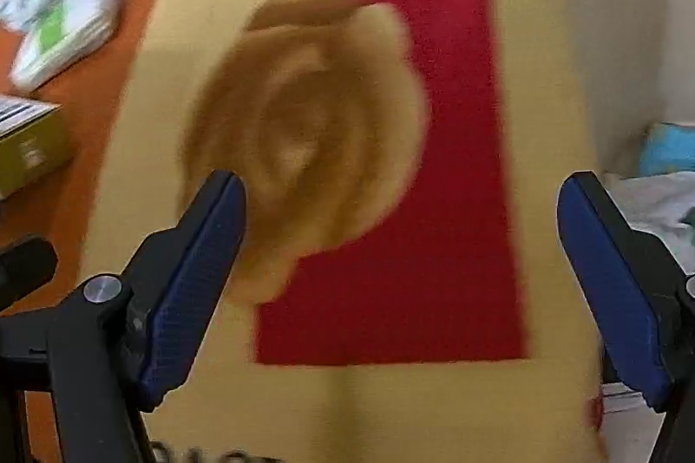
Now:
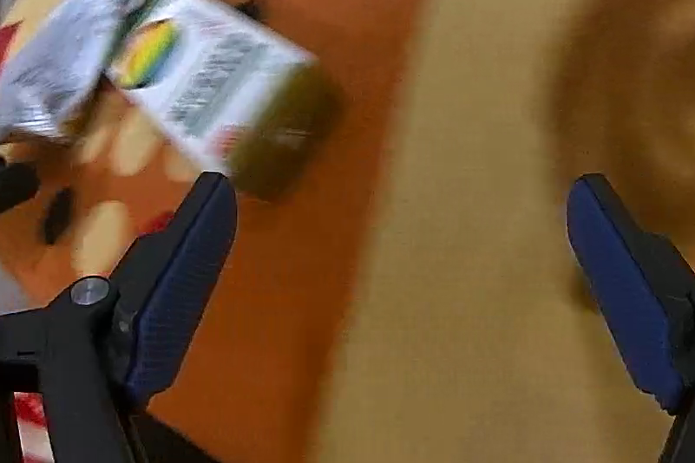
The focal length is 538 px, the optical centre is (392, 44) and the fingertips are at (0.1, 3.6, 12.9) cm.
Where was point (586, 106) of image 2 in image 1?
[207, 152]
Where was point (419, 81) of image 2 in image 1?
[113, 147]
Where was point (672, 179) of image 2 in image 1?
[263, 199]
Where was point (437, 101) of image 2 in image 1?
[122, 160]
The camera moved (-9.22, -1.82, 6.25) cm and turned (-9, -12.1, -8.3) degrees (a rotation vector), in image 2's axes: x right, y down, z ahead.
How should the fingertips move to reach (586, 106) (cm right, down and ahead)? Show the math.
Same point in image 1: (207, 152)
Lens distortion: too large to triangulate
Estimated depth ~ 15.8 cm
Right of the camera ~ 6.0 cm
Down from the camera ~ 1.9 cm
From the fingertips = (right, down, depth) - fingertips = (6.0, 1.9, 15.8) - (0.1, 3.6, 12.9) = (5.9, -1.7, 2.9) cm
Is that point where the fingertips would close? no
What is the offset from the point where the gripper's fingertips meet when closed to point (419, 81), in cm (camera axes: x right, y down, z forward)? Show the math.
Same point in image 1: (113, 147)
Lens distortion: too large to triangulate
Estimated depth ~ 18.7 cm
Right of the camera = (x - centre x) * depth / focal length = (419 - 392) * 18.7 / 538 = 0.9 cm
Down from the camera = (y - centre y) * depth / focal length = (81 - 44) * 18.7 / 538 = 1.3 cm
From the fingertips = (right, down, depth) - fingertips = (0.9, 1.3, 18.7) - (0.1, 3.6, 12.9) = (0.8, -2.3, 5.8) cm
Is that point where the fingertips would close? no
